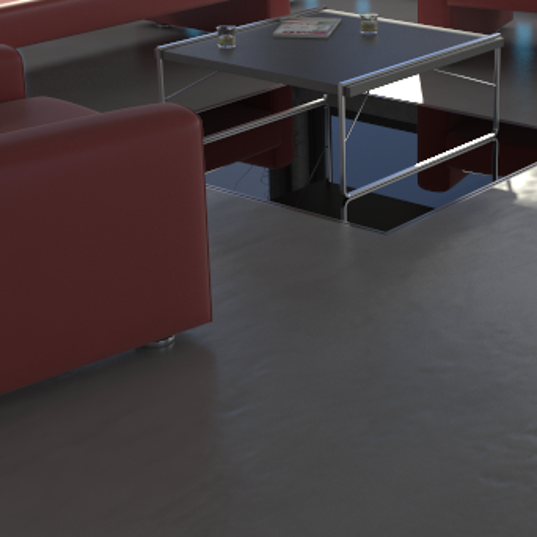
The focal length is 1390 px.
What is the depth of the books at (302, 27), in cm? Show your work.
Edge pixels: (276, 27), (337, 27)
Actual span ~ 25.4 cm
Span in the image = 337 - 276 = 61 px
Depth = focal length * actual span / span in the image = 1390 * 25.4 / 61 = 578.8 cm
